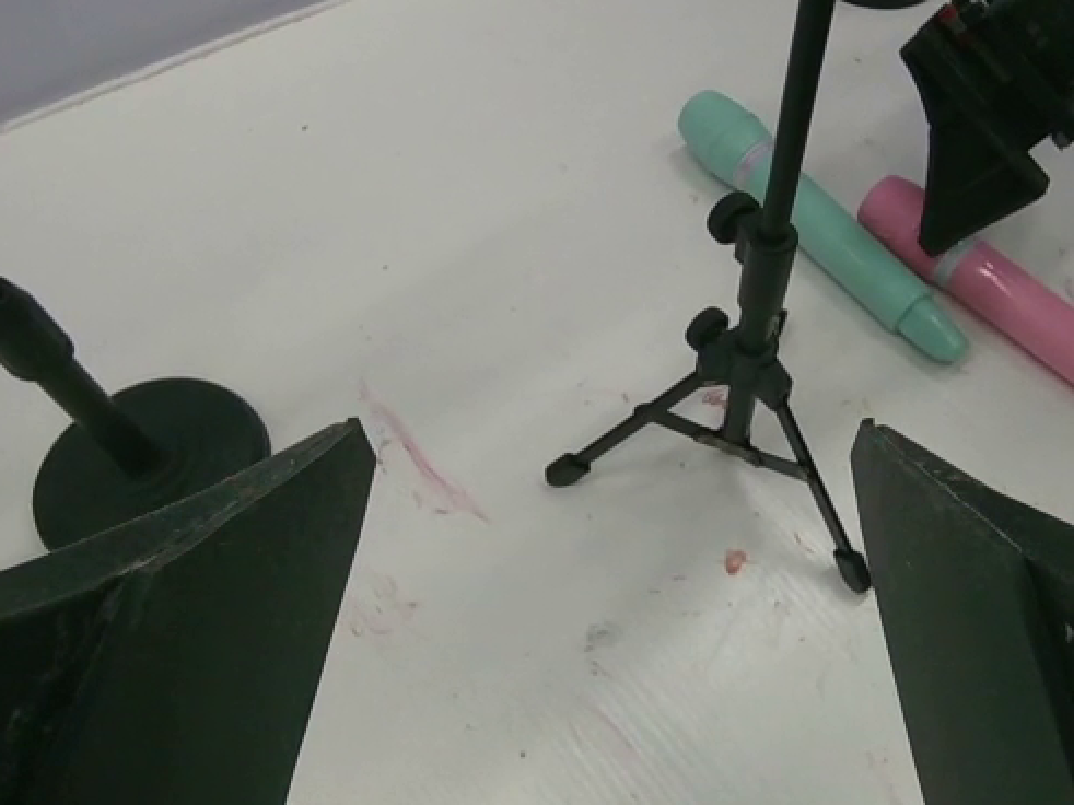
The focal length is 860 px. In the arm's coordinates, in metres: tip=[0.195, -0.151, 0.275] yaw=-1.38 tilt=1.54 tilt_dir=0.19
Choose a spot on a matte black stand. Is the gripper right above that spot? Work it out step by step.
Matte black stand: at (147, 447)
Where the gripper would land: (625, 772)
Offset right in the picture: about -0.234 m
Offset up in the picture: about 0.137 m
Picture right, in the arm's axes = (cos(yaw), sin(yaw)) = (cos(-1.38), sin(-1.38)) = (0.190, -0.982)
Picture up, in the arm's axes = (-sin(yaw), cos(yaw)) = (0.982, 0.190)
Move = offset right * picture right + offset up * picture up = -0.234 * (0.190, -0.982) + 0.137 * (0.982, 0.190) = (0.090, 0.256) m
Target = tip + move = (0.195, -0.151) + (0.090, 0.256) = (0.285, 0.105) m
Length of the move = sqrt(0.090^2 + 0.256^2) = 0.271 m
Lined up (within 0.02 m)? 0.271 >= 0.02, so no
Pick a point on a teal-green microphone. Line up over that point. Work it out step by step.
Teal-green microphone: at (725, 136)
Where the gripper would land: (625, 772)
Offset right in the picture: about 0.058 m
Offset up in the picture: about 0.353 m
Picture right, in the arm's axes = (cos(yaw), sin(yaw)) = (cos(-1.38), sin(-1.38)) = (0.190, -0.982)
Picture up, in the arm's axes = (-sin(yaw), cos(yaw)) = (0.982, 0.190)
Move = offset right * picture right + offset up * picture up = 0.058 * (0.190, -0.982) + 0.353 * (0.982, 0.190) = (0.358, 0.010) m
Target = tip + move = (0.195, -0.151) + (0.358, 0.010) = (0.553, -0.141) m
Length of the move = sqrt(0.358^2 + 0.010^2) = 0.358 m
Lined up before moving (within 0.02 m)? 0.358 >= 0.02, so no
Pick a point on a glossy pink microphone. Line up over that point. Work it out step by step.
Glossy pink microphone: at (1066, 340)
Where the gripper would land: (625, 772)
Offset right in the picture: about 0.234 m
Offset up in the picture: about 0.203 m
Picture right, in the arm's axes = (cos(yaw), sin(yaw)) = (cos(-1.38), sin(-1.38)) = (0.190, -0.982)
Picture up, in the arm's axes = (-sin(yaw), cos(yaw)) = (0.982, 0.190)
Move = offset right * picture right + offset up * picture up = 0.234 * (0.190, -0.982) + 0.203 * (0.982, 0.190) = (0.244, -0.191) m
Target = tip + move = (0.195, -0.151) + (0.244, -0.191) = (0.439, -0.342) m
Length of the move = sqrt(0.244^2 + (-0.191)^2) = 0.310 m
Lined up before moving (within 0.02 m)? 0.310 >= 0.02, so no
